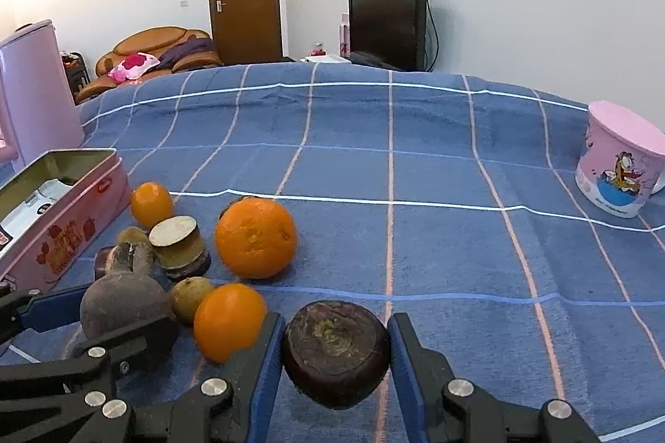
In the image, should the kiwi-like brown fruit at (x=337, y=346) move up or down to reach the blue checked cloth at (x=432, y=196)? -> up
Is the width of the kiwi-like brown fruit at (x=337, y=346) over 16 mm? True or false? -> true
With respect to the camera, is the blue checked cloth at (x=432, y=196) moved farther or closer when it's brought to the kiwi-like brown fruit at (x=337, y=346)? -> closer
